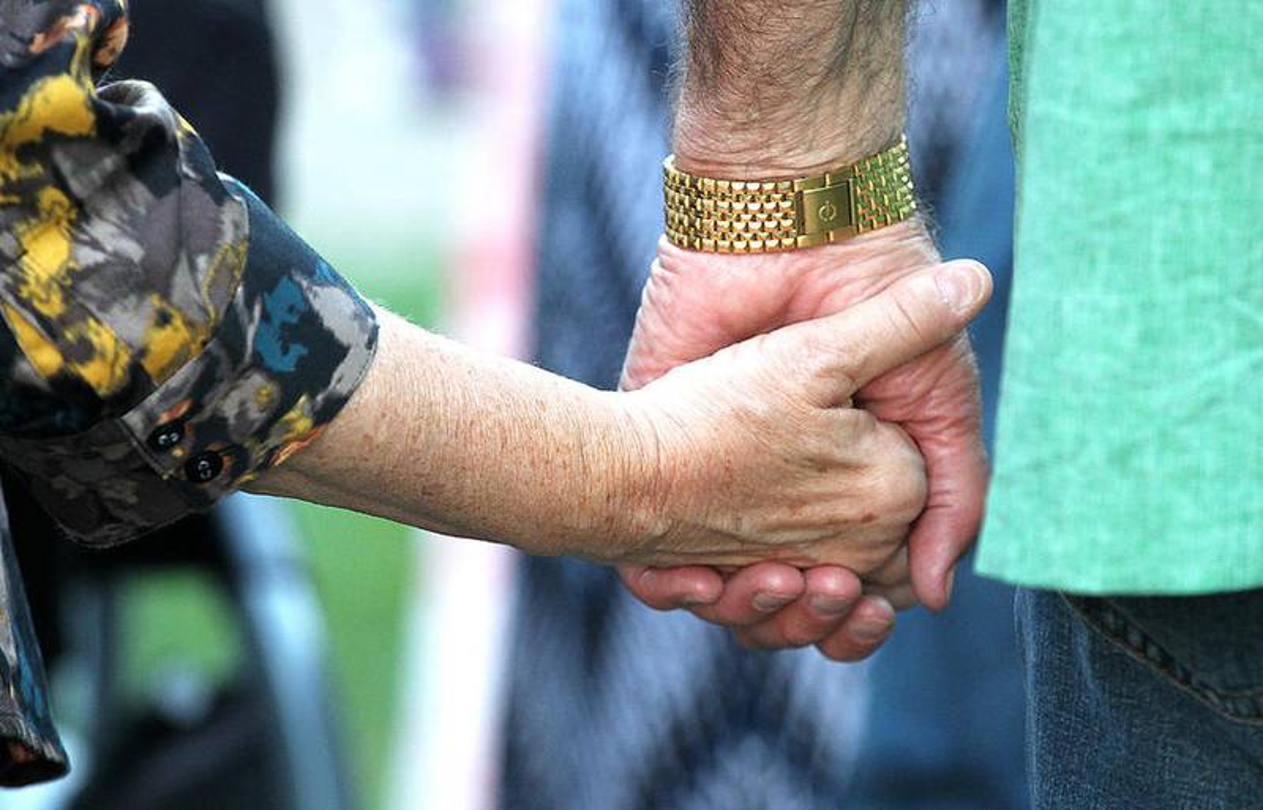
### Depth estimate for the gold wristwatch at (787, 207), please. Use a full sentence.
The gold wristwatch at (787, 207) is at a depth of 80.7 centimetres.

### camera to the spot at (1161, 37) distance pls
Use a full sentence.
Relative to the camera, the spot at (1161, 37) sits at a depth of 60.2 centimetres.

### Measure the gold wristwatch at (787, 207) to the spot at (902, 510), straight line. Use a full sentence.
The segment joining the gold wristwatch at (787, 207) and the spot at (902, 510) has a length of 9.0 centimetres.

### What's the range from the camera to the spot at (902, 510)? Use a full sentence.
In camera coordinates, the spot at (902, 510) has a depth of 81.9 centimetres.

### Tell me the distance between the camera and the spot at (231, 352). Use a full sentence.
Relative to the camera, the spot at (231, 352) sits at a depth of 68.5 centimetres.

